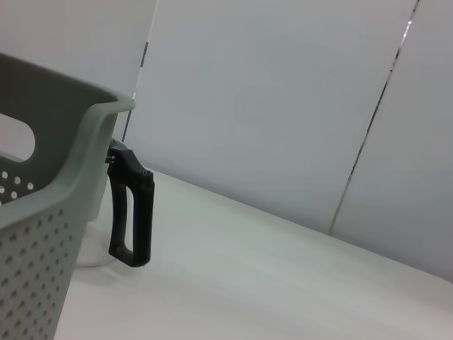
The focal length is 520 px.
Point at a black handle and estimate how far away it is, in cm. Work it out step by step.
Pixel: (125, 170)
Endpoints: (130, 150), (133, 266)
Size in pixels = sqrt((133 - 130)^2 + (266 - 150)^2) = 116 px
Physical size ≈ 11.1 cm
Distance from the camera = focal length * physical size / size in pixels = 520 * 11.1 / 116 = 49.8 cm
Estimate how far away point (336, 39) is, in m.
0.816
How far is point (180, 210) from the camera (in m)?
0.744
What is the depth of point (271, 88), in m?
0.854
